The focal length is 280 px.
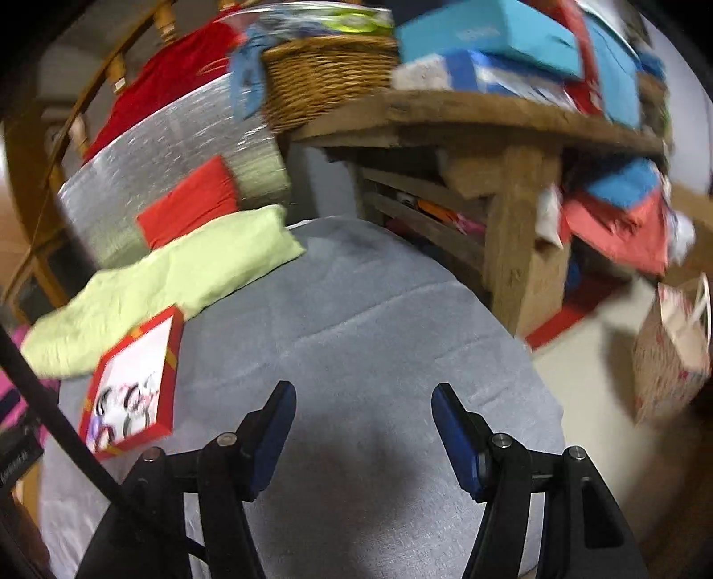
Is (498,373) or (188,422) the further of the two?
(188,422)

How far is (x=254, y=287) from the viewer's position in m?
0.469

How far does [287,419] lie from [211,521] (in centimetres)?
6.4

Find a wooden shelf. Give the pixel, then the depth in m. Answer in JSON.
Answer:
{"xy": [512, 123], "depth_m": 0.242}

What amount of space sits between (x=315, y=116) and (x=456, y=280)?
1.522 ft

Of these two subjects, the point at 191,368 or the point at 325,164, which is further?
the point at 325,164

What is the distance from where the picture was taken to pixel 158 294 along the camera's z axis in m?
0.459

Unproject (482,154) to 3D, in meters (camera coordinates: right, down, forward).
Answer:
(0.163, -0.214, 0.297)

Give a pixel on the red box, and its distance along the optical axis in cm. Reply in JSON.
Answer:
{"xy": [171, 355], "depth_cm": 35.0}

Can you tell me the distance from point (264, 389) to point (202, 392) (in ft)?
0.334

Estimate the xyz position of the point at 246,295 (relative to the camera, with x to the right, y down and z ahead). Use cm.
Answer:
(-20.5, -3.2, 45.8)

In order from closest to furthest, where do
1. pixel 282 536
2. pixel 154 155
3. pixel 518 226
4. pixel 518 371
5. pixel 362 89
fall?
pixel 282 536 → pixel 518 371 → pixel 518 226 → pixel 362 89 → pixel 154 155

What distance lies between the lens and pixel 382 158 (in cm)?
81.3

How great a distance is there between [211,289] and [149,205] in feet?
2.366

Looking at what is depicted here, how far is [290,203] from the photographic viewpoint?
977 mm

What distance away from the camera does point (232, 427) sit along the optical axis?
25.9 cm

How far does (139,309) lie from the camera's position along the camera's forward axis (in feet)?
1.427

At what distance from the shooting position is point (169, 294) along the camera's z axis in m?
0.455

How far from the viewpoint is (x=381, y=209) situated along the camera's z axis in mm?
942
